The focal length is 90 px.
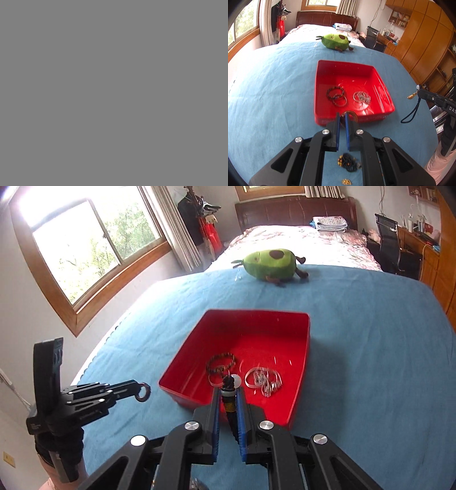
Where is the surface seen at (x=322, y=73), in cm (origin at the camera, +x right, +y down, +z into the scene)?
(-8.6, -8.8, 36.1)

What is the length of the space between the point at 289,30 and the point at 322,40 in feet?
7.209

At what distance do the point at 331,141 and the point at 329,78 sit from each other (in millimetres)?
307

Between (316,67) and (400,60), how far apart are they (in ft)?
6.744

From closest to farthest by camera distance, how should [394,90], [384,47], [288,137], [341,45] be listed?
1. [288,137]
2. [394,90]
3. [341,45]
4. [384,47]

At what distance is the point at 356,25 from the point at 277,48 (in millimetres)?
2505

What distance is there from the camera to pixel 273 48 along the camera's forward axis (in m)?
0.430

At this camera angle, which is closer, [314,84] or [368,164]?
[368,164]

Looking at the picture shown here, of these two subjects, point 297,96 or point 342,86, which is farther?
point 342,86

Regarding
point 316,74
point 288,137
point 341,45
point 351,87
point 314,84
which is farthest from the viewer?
point 341,45

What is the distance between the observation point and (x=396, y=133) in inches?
10.74

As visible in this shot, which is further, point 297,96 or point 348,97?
point 348,97

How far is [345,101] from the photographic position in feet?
1.013

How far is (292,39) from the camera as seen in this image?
1222 millimetres

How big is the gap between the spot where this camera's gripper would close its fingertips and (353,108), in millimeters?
176

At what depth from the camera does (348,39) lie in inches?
66.52

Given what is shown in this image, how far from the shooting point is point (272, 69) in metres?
0.319

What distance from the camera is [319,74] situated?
0.355 metres

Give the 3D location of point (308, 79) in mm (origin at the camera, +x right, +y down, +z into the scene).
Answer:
(-134, -59, 329)

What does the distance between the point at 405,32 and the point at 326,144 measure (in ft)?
7.824

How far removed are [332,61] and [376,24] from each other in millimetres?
3047

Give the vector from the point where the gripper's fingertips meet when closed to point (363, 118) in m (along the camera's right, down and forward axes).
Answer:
(0.062, 0.035, 0.108)

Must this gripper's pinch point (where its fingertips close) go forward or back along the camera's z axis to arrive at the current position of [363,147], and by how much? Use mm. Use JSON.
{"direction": "back", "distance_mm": 70}

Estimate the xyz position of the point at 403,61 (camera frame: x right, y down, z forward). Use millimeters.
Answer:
(1397, -756, 1556)

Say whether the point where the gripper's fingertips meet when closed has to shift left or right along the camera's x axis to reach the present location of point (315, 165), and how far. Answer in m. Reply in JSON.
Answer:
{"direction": "left", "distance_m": 0.018}

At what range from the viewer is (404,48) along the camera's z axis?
142.8 centimetres

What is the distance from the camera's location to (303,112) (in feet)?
0.817
